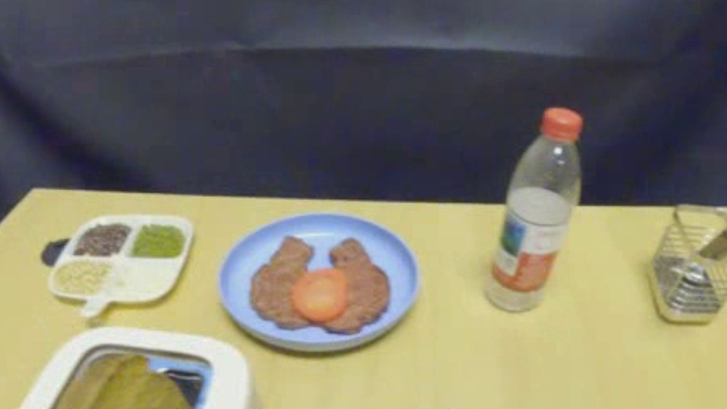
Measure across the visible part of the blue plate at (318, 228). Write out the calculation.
Physical size ≈ 20.8 cm
Edges: (220, 283), (418, 283)
Size in pixels = 418 - 220 = 198 px
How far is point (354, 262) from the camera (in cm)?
56.7
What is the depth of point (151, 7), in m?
0.672
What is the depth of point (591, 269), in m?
0.564
